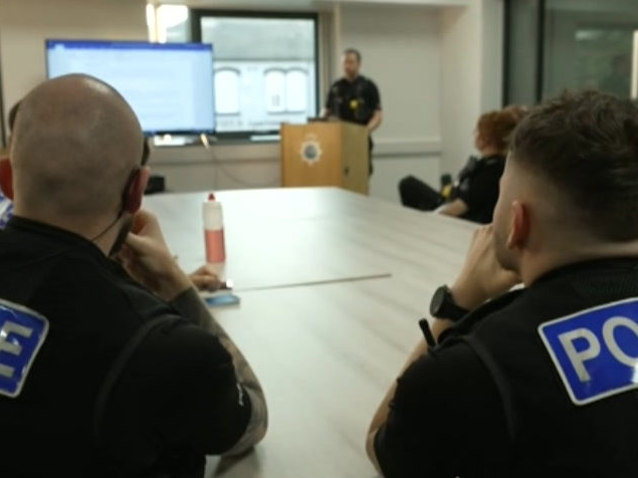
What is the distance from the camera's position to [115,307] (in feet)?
2.88

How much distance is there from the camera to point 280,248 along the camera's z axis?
272cm

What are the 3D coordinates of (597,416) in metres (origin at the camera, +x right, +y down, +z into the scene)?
(0.28, 0.18, 0.77)

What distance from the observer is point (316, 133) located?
6641mm

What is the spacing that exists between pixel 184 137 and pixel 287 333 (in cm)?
551

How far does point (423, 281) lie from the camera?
85.4 inches

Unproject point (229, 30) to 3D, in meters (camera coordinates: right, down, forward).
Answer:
(-0.84, -1.95, 7.26)

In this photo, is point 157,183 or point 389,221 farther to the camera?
point 157,183

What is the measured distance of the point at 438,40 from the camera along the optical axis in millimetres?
7709

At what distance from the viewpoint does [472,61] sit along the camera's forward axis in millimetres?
7383

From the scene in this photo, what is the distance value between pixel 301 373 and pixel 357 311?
0.43 m

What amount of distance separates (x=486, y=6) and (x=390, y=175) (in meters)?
1.83

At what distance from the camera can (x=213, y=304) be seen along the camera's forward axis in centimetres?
196

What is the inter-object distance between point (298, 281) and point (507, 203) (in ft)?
4.32

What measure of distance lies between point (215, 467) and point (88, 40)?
5716mm

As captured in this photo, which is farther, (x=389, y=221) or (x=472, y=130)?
(x=472, y=130)

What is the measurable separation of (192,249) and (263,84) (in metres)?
4.98

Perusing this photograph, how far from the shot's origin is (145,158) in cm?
110

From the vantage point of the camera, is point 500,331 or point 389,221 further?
point 389,221

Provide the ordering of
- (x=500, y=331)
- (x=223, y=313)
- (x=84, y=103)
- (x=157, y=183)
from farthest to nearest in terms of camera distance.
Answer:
(x=157, y=183) > (x=223, y=313) > (x=84, y=103) > (x=500, y=331)

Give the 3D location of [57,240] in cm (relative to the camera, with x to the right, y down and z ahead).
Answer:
(-31, 0, 93)

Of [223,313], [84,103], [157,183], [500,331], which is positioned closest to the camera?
[500,331]

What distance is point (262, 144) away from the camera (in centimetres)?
721
